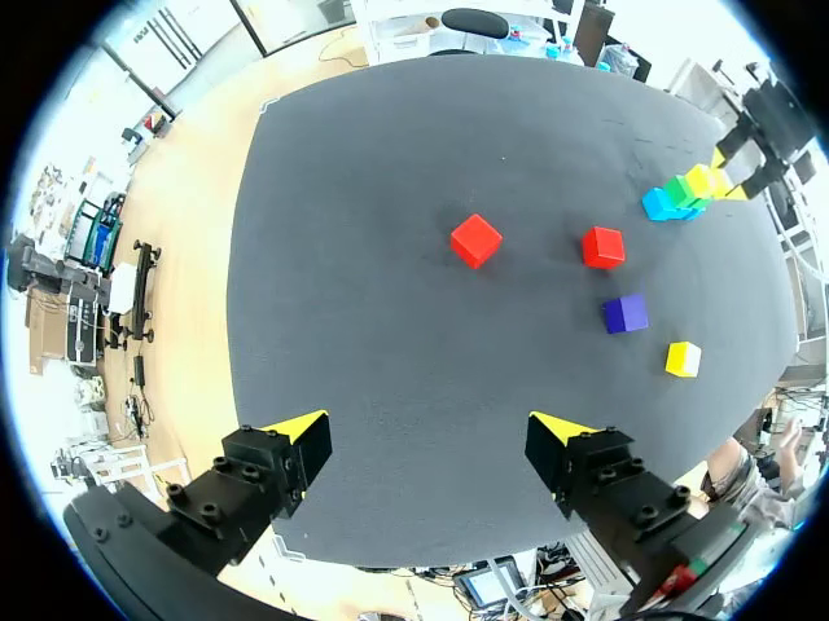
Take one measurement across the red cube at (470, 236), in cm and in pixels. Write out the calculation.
Physical size ≈ 3.4 cm
Opposite edges: (460, 226), (490, 255)
Size in pixels = √((490 - 460)² + (255 - 226)²) = 42 px
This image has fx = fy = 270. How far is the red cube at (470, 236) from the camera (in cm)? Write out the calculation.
Distance = focal length · physical size / size in pixels = 270 · 3.4 / 42 = 21.9 cm
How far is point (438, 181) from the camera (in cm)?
25.0
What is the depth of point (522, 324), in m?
0.23
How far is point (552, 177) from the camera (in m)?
0.24
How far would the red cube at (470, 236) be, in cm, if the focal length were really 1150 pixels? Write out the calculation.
Distance = focal length · physical size / size in pixels = 1150 · 3.4 / 42 = 93.1 cm
